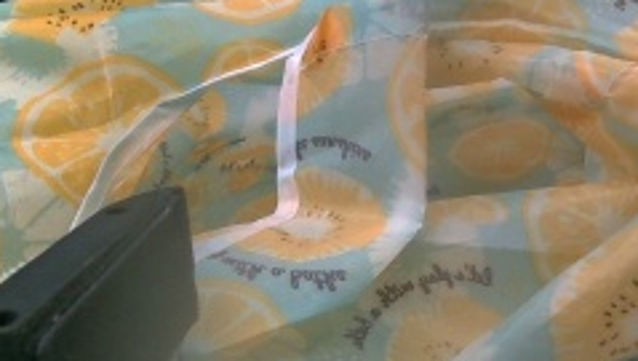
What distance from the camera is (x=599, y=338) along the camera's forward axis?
0.396 feet

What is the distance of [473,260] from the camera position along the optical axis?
0.510 ft

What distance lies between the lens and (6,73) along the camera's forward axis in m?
0.175

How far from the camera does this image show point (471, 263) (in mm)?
155

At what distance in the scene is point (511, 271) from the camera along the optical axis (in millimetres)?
154

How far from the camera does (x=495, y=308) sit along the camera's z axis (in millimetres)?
153

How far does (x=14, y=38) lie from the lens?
0.180m

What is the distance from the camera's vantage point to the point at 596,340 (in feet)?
0.397
